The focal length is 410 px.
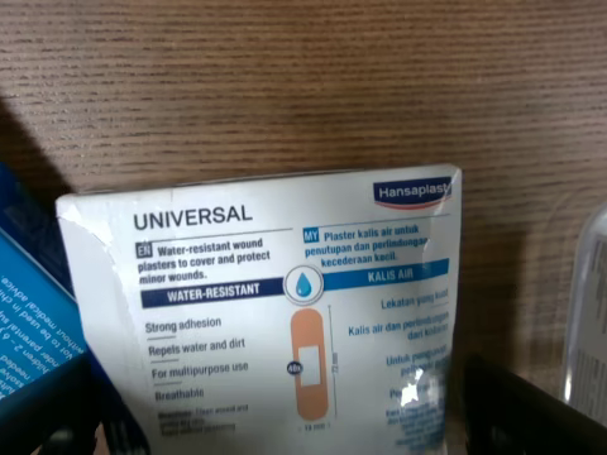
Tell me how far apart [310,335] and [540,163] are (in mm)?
93

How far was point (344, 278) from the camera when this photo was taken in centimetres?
8.2

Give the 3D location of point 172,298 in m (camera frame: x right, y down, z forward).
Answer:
(-0.025, 0.014, 0.079)

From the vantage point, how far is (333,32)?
0.113m

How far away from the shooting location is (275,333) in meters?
0.082

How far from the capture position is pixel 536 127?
125 millimetres

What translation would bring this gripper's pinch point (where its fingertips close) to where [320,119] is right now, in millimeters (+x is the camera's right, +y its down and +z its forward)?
(10, -64, 21)

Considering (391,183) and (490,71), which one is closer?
(391,183)

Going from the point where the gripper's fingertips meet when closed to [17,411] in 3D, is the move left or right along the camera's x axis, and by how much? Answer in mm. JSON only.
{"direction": "left", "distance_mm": 42}

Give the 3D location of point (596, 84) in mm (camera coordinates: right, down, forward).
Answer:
(87, -43, 125)

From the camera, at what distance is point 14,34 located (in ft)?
0.336

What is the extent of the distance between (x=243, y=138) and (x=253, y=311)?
5.4cm

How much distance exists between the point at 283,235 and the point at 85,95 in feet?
0.235

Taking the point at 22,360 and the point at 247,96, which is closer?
the point at 22,360

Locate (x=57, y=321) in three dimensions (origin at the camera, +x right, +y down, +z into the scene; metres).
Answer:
(-0.055, 0.021, 0.089)

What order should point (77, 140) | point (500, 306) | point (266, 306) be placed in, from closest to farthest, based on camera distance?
point (266, 306) < point (77, 140) < point (500, 306)

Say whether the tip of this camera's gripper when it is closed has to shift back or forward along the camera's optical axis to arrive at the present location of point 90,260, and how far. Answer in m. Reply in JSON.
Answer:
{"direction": "back", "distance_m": 0.019}

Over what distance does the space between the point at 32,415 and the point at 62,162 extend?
0.068 metres

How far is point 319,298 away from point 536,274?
3.48 inches

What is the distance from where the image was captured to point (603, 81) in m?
0.126

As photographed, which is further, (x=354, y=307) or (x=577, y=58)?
(x=577, y=58)

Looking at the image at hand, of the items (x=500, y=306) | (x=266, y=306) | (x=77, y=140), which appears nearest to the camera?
(x=266, y=306)

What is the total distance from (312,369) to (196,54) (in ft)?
0.280

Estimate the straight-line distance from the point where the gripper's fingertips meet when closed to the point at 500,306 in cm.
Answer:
7.9

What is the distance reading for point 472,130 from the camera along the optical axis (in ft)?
0.402

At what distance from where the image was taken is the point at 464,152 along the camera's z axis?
4.86 inches

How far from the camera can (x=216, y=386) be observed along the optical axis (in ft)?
0.269
